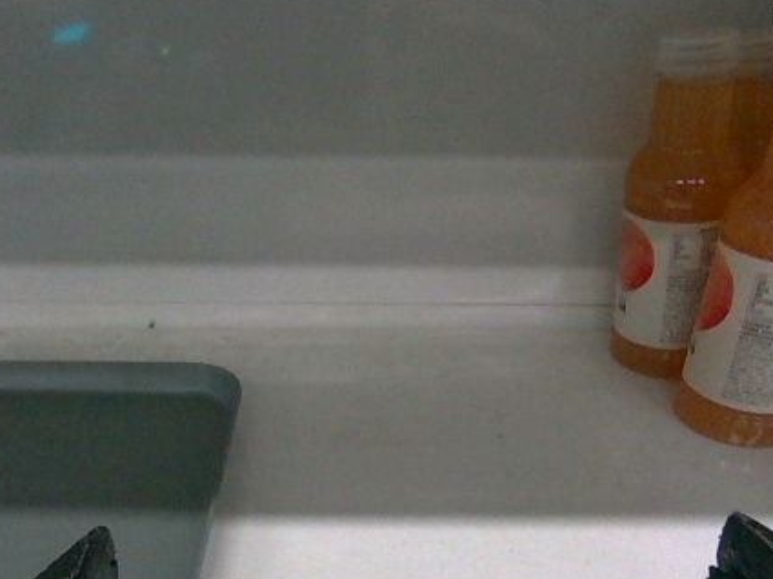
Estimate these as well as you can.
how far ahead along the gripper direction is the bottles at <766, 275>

25.9 cm

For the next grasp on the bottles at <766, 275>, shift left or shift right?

right

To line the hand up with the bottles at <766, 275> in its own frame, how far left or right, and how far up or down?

19.4 cm right, 6.4 cm down

